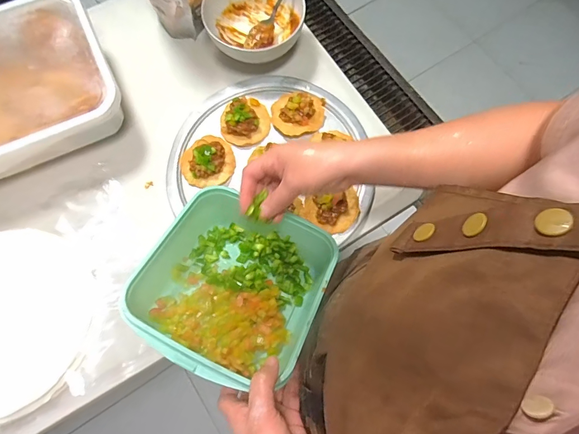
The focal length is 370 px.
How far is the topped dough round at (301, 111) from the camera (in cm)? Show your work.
Edge pixels: (271, 114), (325, 114)
Physical span ≈ 8.5 cm
Apparent span = 325 − 271 = 54 px
Depth = focal length × physical span / apparent span = 370 × 8.5 / 54 = 58.2 cm
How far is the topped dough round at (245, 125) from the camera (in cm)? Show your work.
Edge pixels: (244, 96), (244, 147)
Physical span ≈ 8.0 cm
Apparent span = 147 − 96 = 51 px
Depth = focal length × physical span / apparent span = 370 × 8.0 / 51 = 58.0 cm
